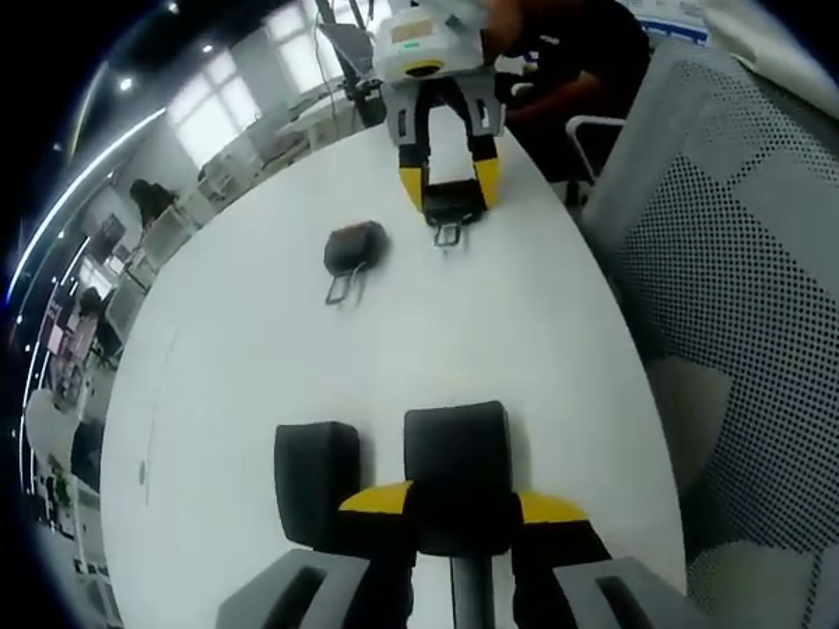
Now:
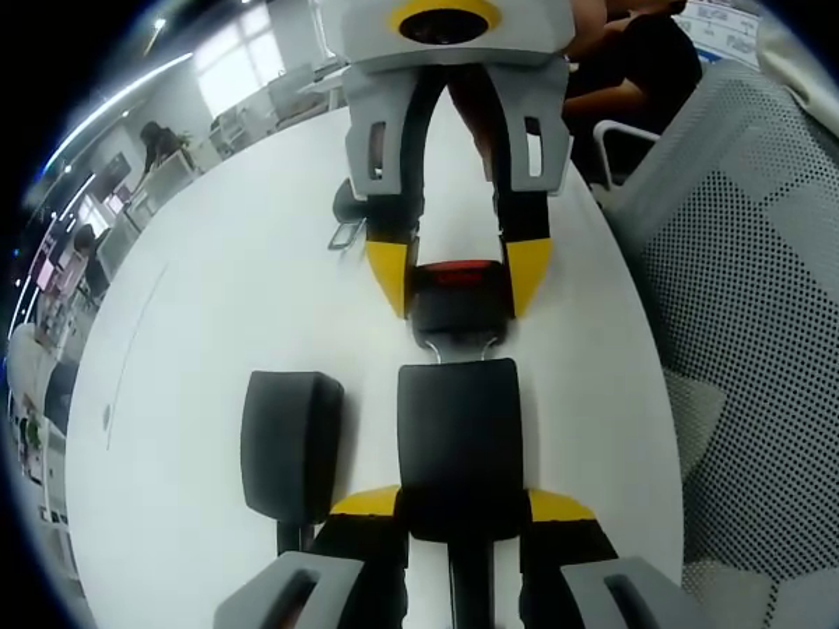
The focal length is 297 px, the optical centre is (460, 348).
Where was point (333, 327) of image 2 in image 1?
[341, 373]
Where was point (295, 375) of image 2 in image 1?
[315, 425]
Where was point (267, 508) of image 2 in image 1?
[304, 537]
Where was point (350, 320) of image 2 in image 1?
[354, 365]
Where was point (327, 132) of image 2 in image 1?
[315, 172]
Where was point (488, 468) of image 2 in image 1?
[476, 489]
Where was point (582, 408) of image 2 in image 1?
[570, 420]
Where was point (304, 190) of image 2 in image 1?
[296, 240]
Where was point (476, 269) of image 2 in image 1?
moved
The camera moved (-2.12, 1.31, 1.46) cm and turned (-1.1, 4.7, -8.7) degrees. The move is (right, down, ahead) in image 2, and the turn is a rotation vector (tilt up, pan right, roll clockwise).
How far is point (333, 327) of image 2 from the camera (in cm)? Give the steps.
Same point in image 1: (341, 373)
Lens distortion: too large to triangulate
Depth ~ 17.3 cm
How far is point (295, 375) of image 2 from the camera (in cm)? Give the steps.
Same point in image 1: (315, 425)
Lens distortion: too large to triangulate
Depth ~ 12.6 cm
